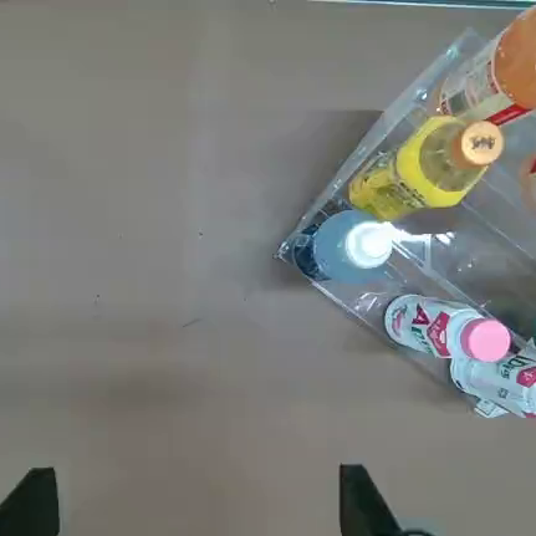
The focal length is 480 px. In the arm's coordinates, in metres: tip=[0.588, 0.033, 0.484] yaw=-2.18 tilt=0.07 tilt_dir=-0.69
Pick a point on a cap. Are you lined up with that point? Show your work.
Cap: pixel (485, 341)
Spot straight below the gripper: (222, 325)
Offset right in the picture ≈ 0.242 m
Offset up in the picture ≈ 0.002 m
Picture right, in the arm's axes = (cos(yaw), sin(yaw)) = (cos(-2.18), sin(-2.18)) = (-0.572, -0.820)
Picture up, in the arm's axes = (-sin(yaw), cos(yaw)) = (0.820, -0.572)
Move = offset right · picture right + offset up · picture up = 0.242 · (-0.572, -0.820) + 0.002 · (0.820, -0.572) = (-0.137, -0.200) m
New position = tip + move = (0.588, 0.033) + (-0.137, -0.200) = (0.451, -0.167) m
Length of the move = √((-0.137)² + (-0.200)²) = 0.242 m
Lined up (within 0.02 m)? 0.242 ≥ 0.02, so no
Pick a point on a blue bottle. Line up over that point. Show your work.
Blue bottle: pixel (342, 249)
Spot straight below the gripper: (222, 325)
Offset right in the picture ≈ 0.108 m
Offset up in the picture ≈ 0.085 m
Picture right, in the arm's axes = (cos(yaw), sin(yaw)) = (cos(-2.18), sin(-2.18)) = (-0.572, -0.820)
Picture up, in the arm's axes = (-sin(yaw), cos(yaw)) = (0.820, -0.572)
Move = offset right · picture right + offset up · picture up = 0.108 · (-0.572, -0.820) + 0.085 · (0.820, -0.572) = (0.008, -0.137) m
New position = tip + move = (0.588, 0.033) + (0.008, -0.137) = (0.596, -0.104) m
Length of the move = √(0.008² + (-0.137)²) = 0.137 m
Lined up before moving (within 0.02 m)? 0.137 ≥ 0.02, so no
